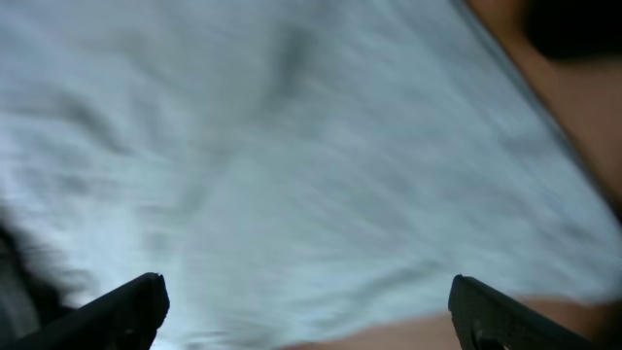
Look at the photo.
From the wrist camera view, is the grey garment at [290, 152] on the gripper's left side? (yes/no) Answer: yes
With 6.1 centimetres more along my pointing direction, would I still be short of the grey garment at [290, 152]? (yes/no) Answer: yes
